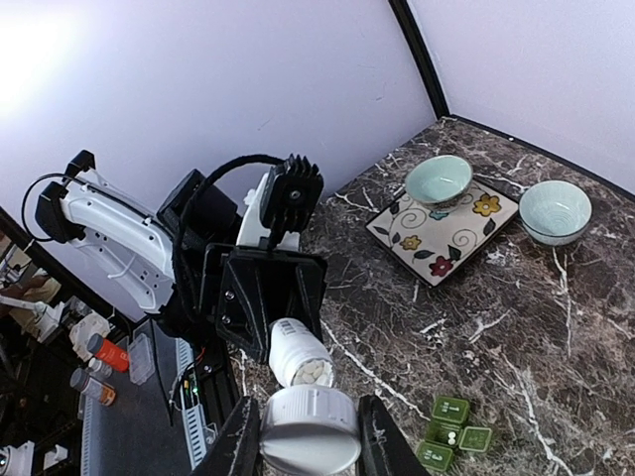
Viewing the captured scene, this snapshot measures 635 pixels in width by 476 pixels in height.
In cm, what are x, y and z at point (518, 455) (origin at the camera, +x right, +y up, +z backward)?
(23.1, -23.8, -27.1)

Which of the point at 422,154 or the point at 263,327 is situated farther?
the point at 422,154

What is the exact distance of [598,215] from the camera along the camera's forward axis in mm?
392

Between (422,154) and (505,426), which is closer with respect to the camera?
(505,426)

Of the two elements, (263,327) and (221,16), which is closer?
(263,327)

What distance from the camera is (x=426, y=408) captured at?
0.369 m

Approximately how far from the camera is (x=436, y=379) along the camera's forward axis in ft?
1.274

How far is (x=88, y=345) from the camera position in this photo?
661 millimetres

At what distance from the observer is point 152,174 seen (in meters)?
0.662

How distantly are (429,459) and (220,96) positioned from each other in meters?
0.703

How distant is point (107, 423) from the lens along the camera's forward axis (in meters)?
0.608

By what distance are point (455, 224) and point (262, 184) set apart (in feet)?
1.302

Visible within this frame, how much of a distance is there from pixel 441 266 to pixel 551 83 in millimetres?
379

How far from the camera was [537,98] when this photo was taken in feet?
1.613

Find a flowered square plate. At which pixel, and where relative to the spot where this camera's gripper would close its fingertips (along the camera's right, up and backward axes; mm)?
(446, 226), offset (230, 72, -441)

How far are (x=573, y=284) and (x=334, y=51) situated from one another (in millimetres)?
642

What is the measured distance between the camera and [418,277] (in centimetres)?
49.3

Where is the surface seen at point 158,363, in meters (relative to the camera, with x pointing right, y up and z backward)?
(-0.333, -0.277, -0.672)
